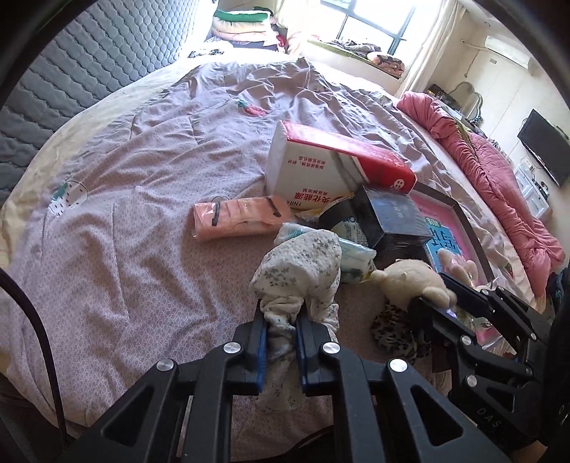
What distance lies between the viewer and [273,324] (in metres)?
0.095

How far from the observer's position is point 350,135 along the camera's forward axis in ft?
1.386

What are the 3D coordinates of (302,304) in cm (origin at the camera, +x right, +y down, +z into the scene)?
(0.9, 2.7, 10.4)

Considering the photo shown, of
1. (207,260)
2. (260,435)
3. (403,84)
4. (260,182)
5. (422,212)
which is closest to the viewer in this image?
(260,435)

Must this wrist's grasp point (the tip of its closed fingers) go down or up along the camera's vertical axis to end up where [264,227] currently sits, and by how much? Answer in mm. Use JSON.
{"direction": "up", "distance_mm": 55}

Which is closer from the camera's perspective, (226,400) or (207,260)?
(226,400)

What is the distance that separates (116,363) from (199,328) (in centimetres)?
7.9

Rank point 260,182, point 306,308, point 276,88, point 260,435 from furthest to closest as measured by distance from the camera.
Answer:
point 276,88 > point 260,182 > point 260,435 > point 306,308

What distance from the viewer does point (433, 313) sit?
4.27 inches

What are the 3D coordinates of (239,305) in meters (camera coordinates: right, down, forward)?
(-0.036, 0.045, 0.173)

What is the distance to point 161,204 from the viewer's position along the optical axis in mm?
196

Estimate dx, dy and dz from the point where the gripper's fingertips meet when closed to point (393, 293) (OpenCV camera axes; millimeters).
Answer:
(76, -4, 4)

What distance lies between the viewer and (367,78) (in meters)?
2.089

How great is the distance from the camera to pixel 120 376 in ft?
0.361

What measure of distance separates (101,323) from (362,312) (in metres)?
0.239

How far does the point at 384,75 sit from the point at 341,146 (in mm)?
3161

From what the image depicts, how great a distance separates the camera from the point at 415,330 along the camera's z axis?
0.562 feet

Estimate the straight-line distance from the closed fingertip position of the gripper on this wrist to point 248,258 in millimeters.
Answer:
81

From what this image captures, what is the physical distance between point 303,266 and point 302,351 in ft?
0.130

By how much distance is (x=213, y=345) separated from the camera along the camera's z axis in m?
0.147

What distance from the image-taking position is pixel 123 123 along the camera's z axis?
9.98 inches

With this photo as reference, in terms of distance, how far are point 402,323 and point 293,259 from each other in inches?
5.82

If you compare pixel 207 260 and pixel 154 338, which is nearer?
pixel 154 338

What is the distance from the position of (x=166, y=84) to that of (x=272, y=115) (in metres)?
0.334

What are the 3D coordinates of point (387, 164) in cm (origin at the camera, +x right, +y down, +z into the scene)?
(12.3, -10.0, 22.3)

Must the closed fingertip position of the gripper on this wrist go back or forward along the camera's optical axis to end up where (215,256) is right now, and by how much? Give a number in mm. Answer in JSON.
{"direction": "forward", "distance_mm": 58}

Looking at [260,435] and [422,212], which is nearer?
[260,435]
